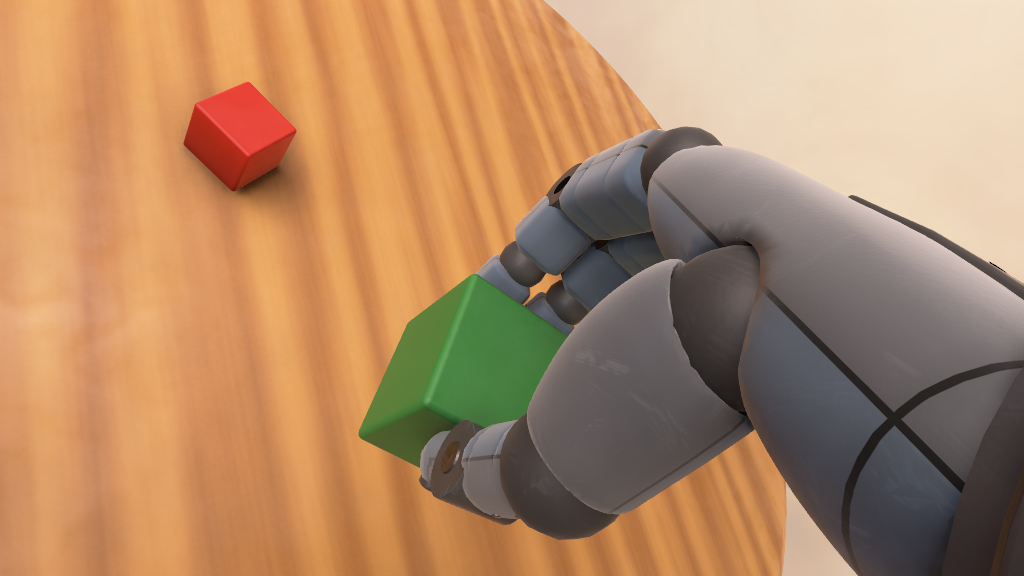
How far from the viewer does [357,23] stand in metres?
0.49

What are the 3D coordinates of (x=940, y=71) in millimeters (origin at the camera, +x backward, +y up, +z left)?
(-760, 303, -600)

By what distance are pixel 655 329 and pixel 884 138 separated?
3.102 feet

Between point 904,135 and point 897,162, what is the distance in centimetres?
3.9

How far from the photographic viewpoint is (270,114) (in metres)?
0.34

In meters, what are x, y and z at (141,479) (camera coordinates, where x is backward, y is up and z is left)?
(-0.264, -0.093, 0.180)

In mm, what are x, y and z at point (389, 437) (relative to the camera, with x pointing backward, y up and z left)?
(-147, -41, 33)

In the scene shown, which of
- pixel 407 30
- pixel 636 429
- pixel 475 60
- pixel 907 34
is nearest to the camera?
pixel 636 429

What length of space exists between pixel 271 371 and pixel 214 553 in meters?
0.10

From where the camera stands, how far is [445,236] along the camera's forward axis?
44.8cm

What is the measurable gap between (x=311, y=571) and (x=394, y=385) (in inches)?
8.05

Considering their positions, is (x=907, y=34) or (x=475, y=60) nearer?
(x=475, y=60)

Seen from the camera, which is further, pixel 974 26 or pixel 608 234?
pixel 974 26

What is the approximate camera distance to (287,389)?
32.3cm

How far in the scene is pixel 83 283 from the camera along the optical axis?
0.925 ft

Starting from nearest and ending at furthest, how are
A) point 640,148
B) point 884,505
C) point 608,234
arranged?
point 884,505, point 640,148, point 608,234

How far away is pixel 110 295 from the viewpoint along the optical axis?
0.942 feet

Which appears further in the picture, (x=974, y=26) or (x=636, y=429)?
(x=974, y=26)

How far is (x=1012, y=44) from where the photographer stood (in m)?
0.70

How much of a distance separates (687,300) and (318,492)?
297mm

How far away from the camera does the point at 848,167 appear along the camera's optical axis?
0.85 meters

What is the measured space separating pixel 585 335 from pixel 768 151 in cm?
99.2

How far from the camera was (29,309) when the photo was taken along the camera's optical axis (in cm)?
26.4
